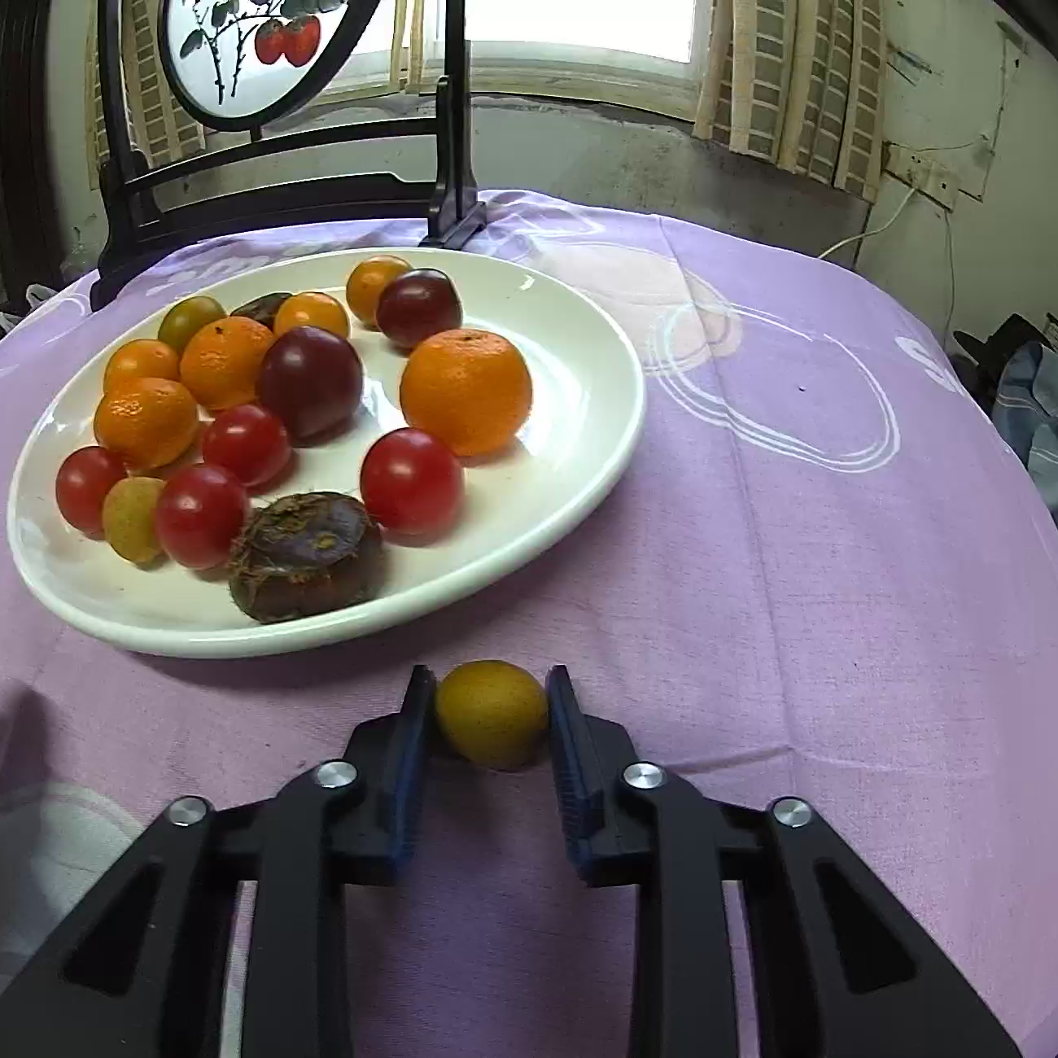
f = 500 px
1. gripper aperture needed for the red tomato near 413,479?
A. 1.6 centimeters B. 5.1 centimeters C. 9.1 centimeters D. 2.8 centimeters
D
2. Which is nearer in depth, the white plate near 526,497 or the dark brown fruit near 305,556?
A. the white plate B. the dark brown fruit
B
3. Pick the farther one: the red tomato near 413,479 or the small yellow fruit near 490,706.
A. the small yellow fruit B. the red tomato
B
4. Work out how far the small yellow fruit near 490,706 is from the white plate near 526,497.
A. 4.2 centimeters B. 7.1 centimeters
B
